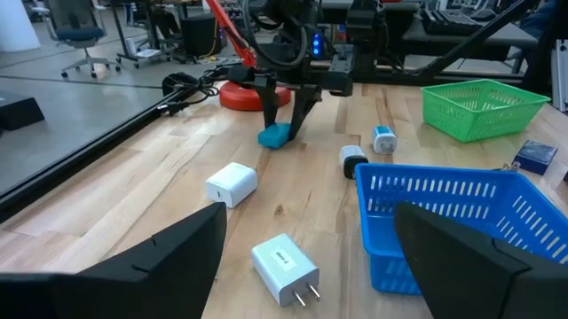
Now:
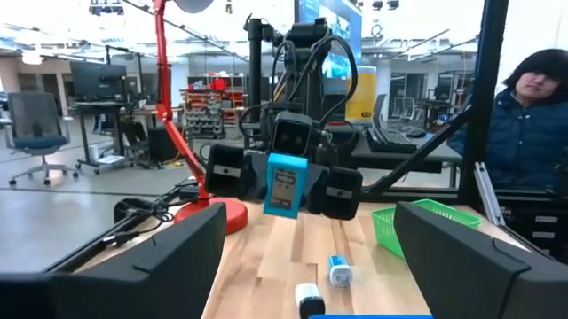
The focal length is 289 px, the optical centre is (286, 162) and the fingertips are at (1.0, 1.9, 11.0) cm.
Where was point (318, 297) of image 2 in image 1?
[362, 156]
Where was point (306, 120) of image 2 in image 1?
out of view
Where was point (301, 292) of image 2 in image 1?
[345, 152]
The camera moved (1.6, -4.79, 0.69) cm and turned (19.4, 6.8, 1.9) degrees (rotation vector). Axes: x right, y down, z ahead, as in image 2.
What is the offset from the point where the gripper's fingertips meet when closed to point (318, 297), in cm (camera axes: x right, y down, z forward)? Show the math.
Same point in image 1: (362, 156)
Lens distortion: small
With the camera's turn undone = (362, 156) rotated by (-19.4, -6.8, -1.9) degrees = (330, 254)
Disparity in y = 254 - 297 = -43 px
Pixels from centre = 254 - 162 = 92 px
Depth = (focal length × move down - pixels from centre × move ahead) / disparity = (289 × (-4.79) - 92 × 0.69) / (-43) = (-1384.31 - 63.48) / (-43) = -1447.79 / (-43) = 33.7 cm
Right of the camera ≈ 3.7 cm
Down from the camera ≈ 16.0 cm
Offset = (right, down, depth) - fingertips = (3.7, 16.0, 33.7) - (1.0, 1.9, 11.0) = (2.7, 14.1, 22.7) cm
Would closing now pinch that exact spot? no
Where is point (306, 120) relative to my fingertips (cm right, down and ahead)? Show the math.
Same point in image 1: out of view, so can't triangulate
Depth by eye ≈ 35.6 cm
Right of the camera = (x - centre x) × depth / focal length = (306 - 286) × 35.6 / 289 = 2.5 cm
Down from the camera = (y - centre y) × depth / focal length = (120 - 162) × 35.6 / 289 = -5.2 cm
Offset = (right, down, depth) - fingertips = (2.5, -5.2, 35.6) - (1.0, 1.9, 11.0) = (1.5, -7.1, 24.6) cm
Would closing now pinch that exact spot? no
